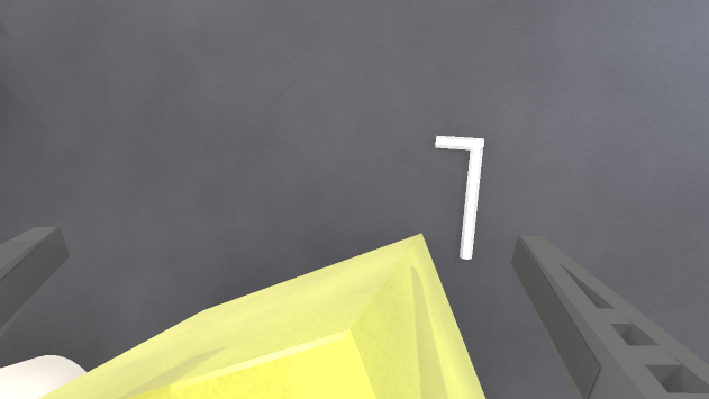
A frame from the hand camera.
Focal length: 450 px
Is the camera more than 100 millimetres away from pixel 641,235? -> yes
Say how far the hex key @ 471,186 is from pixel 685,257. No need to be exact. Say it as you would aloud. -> sixty-seven millimetres
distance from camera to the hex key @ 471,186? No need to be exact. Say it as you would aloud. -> one hundred forty-eight millimetres
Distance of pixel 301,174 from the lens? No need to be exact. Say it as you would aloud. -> one hundred sixty-seven millimetres
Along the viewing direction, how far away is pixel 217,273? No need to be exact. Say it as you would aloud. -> one hundred seventy-eight millimetres
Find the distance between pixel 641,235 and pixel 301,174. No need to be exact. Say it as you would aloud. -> one hundred fourteen millimetres
